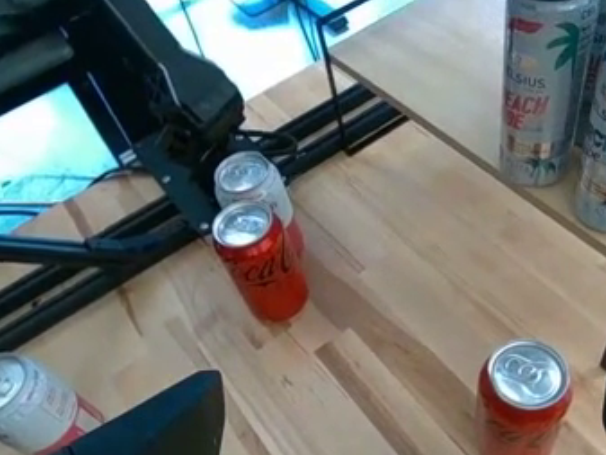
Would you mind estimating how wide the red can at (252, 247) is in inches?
2.3 inches
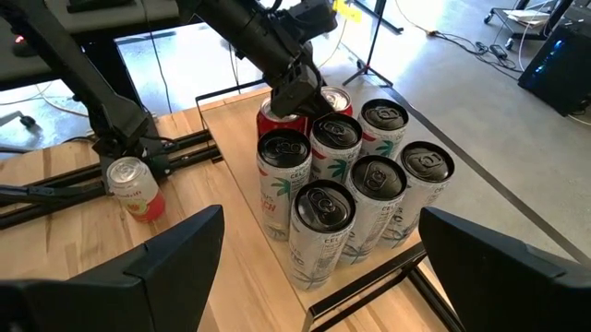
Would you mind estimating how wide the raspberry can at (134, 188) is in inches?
2.5 inches
